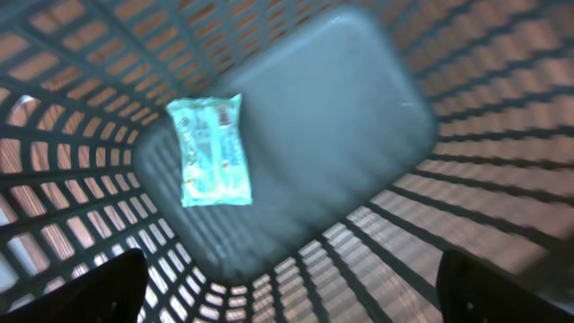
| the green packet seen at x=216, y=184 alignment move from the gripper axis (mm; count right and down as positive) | -85, 103 |
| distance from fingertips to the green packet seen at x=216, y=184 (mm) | 264 |
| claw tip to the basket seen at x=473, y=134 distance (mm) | 302 |
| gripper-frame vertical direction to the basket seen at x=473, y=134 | down |
